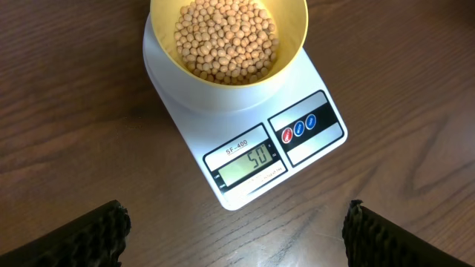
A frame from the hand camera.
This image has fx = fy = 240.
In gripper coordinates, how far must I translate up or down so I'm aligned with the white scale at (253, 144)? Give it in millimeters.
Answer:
41 mm down
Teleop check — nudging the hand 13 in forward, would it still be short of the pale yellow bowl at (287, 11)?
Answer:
no
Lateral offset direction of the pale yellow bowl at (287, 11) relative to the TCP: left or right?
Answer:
right
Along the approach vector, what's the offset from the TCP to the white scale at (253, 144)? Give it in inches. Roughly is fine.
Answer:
5 in
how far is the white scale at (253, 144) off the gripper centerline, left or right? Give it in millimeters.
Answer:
14 mm right
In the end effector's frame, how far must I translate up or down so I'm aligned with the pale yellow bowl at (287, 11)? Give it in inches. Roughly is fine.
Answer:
3 in up
